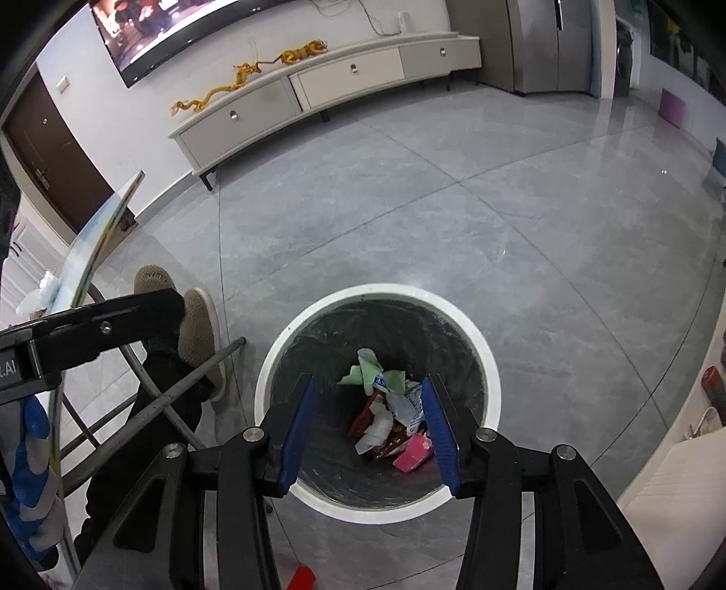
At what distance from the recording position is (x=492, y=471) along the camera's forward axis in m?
0.06

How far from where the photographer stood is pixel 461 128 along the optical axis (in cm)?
97.1

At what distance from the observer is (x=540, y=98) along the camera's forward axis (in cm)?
110.2

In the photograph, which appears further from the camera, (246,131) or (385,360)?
(246,131)

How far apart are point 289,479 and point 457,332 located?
0.23 metres

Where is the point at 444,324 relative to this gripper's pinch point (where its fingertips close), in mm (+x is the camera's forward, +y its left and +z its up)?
(151, -77, 21)

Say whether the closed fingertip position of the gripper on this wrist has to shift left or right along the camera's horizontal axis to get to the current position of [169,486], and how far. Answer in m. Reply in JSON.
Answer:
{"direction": "left", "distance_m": 0.054}

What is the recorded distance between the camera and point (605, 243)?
54.6 cm

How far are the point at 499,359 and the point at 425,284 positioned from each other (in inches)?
9.02

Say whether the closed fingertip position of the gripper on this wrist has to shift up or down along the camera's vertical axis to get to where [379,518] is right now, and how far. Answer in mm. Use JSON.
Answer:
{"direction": "down", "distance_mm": 138}

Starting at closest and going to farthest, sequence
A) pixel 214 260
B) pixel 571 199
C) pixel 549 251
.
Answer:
1. pixel 549 251
2. pixel 571 199
3. pixel 214 260

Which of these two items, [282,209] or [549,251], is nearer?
[549,251]

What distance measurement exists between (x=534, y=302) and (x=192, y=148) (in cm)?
150.7

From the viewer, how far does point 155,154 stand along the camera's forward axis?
1.09 metres

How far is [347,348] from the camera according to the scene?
1.202 ft

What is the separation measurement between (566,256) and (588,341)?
227 mm

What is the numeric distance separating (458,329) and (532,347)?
31.8 cm

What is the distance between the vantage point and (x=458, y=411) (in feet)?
0.29

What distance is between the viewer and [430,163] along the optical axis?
857 millimetres

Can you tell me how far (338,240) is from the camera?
0.75 m

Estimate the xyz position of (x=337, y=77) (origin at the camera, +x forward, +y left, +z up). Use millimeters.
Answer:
(1034, 155, 1155)

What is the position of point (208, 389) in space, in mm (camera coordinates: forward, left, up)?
(531, 356, -177)

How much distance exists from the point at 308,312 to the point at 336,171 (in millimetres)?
822

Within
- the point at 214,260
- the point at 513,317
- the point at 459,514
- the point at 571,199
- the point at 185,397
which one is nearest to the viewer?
the point at 459,514

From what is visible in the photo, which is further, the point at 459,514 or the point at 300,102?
the point at 300,102

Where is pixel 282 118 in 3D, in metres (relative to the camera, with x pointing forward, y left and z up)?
(1.107, 0.430, 0.952)

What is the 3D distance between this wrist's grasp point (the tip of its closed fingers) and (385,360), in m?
0.29
